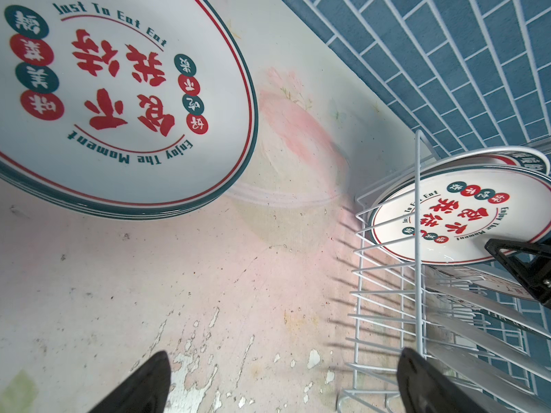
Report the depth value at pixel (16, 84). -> around 14.8 cm
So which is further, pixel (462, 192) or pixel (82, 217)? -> pixel (462, 192)
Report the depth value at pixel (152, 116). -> around 19.2 cm
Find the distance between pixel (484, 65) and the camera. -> around 46.0 cm
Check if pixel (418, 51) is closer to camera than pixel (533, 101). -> yes
